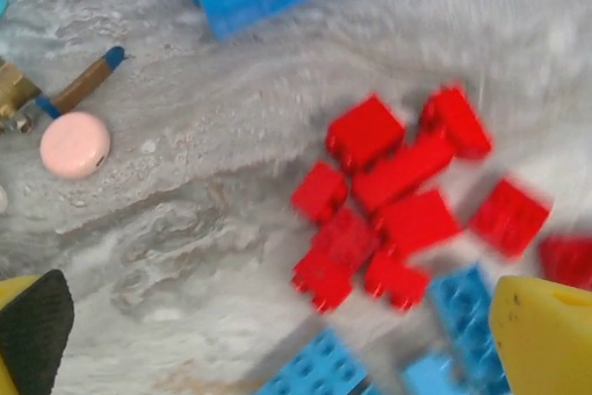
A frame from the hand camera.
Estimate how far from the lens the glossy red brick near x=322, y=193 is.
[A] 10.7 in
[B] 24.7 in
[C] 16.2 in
A
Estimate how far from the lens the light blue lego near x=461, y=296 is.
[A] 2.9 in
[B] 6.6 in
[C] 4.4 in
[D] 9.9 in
D
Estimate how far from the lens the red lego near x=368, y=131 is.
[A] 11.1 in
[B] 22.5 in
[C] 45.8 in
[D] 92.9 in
A
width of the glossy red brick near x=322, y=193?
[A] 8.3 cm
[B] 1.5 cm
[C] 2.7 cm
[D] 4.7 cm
C
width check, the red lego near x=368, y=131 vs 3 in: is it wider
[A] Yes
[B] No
B
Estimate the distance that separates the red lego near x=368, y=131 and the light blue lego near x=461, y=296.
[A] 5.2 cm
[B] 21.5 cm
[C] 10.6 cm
C
